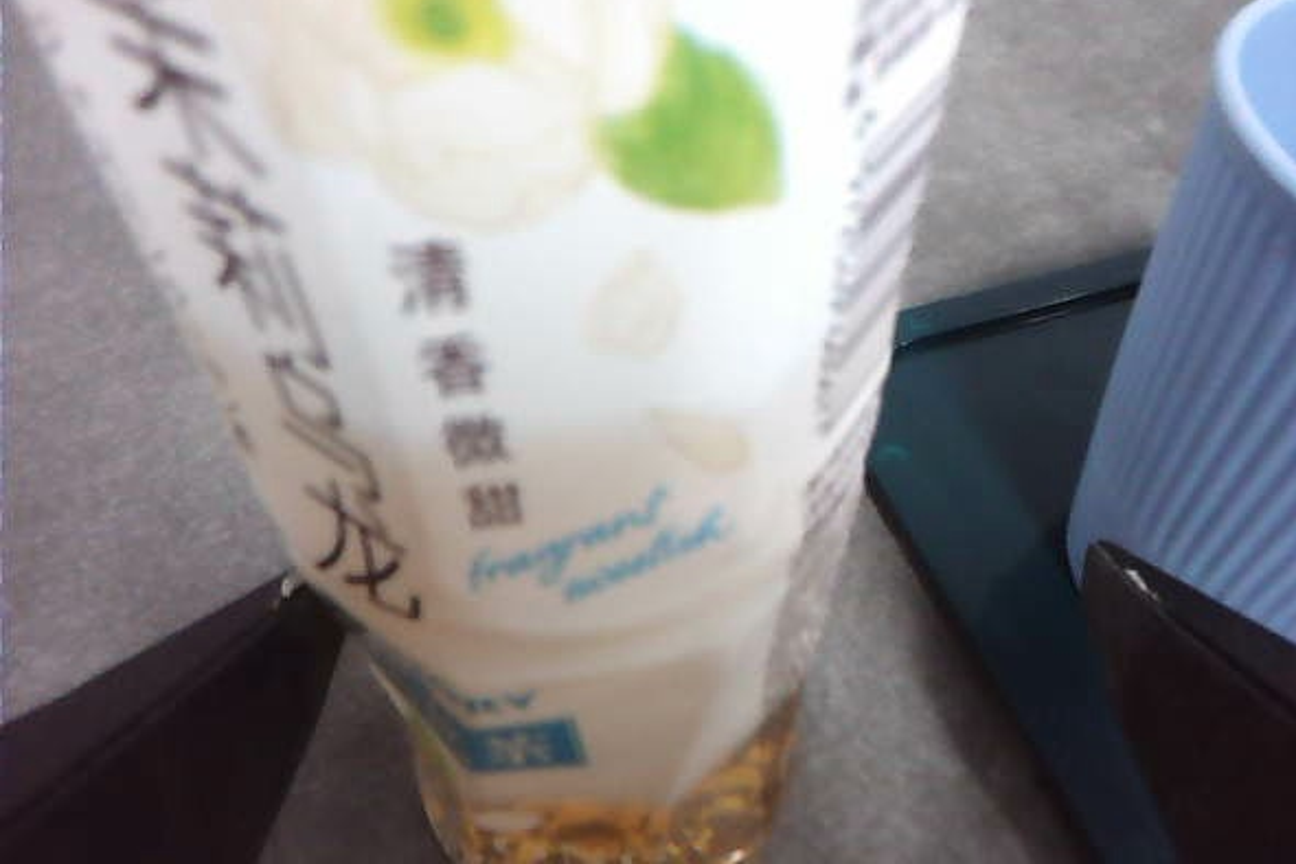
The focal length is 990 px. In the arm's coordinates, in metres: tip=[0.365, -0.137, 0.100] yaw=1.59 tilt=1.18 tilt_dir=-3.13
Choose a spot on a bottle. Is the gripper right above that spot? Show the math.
Bottle: pixel (551, 316)
Going straight down, the gripper lands at: (724, 815)
Error right in the picture ≈ -0.010 m
Error up in the picture ≈ -0.025 m (measured parallel to the ground, though from here the point appears above the landing spot)
Picture right, in the arm's axes = (cos(yaw), sin(yaw)) = (cos(1.59), sin(1.59)) = (-0.019, 1.000)
Picture up, in the arm's axes = (-sin(yaw), cos(yaw)) = (-1.000, -0.019)
Move = error right · picture right + error up · picture up = -0.010 · (-0.019, 1.000) + (-0.025) · (-1.000, -0.019) = (0.025, -0.010) m
Target = tip + move = (0.365, -0.137) + (0.025, -0.010) = (0.390, -0.147) m
Length of the move = √(0.025² + (-0.010)²) = 0.027 m
Lined up (within 0.02 m)? 0.027 ≥ 0.02, so no
